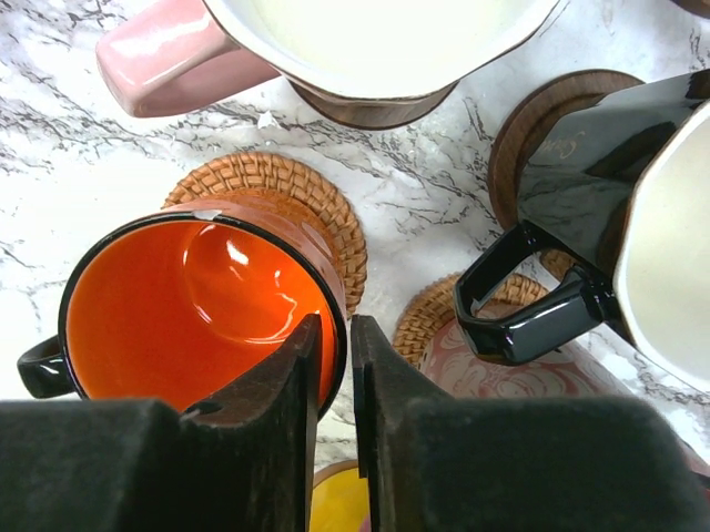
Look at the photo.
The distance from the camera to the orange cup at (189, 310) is 8 inches.
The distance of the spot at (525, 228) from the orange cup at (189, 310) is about 6 inches.
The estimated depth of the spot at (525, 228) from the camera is 7 inches.
